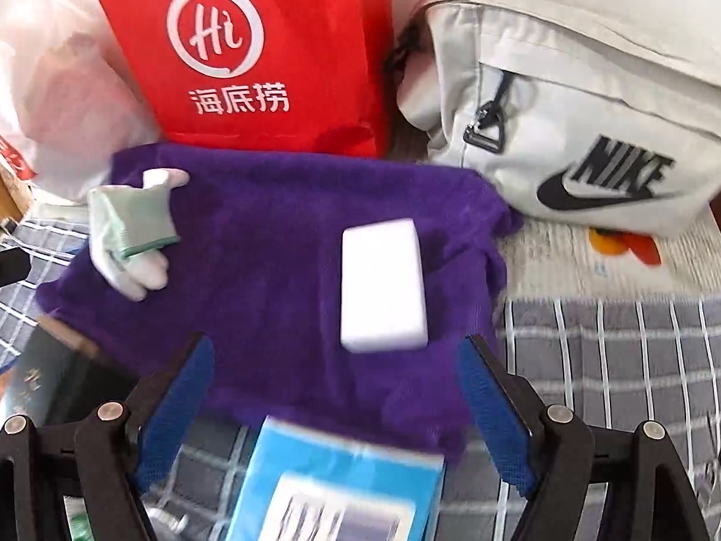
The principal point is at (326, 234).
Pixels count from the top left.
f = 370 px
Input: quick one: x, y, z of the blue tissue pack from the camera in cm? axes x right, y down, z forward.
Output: (-0.3, 12.3, 12.8)
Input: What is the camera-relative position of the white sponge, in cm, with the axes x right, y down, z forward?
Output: (2.9, 2.0, 22.7)
